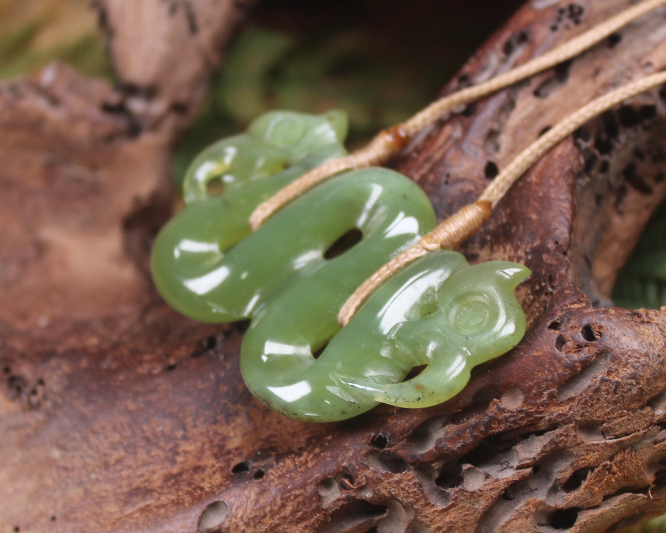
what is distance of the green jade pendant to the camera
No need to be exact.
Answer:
approximately 11 cm
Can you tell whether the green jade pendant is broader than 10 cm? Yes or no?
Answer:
no
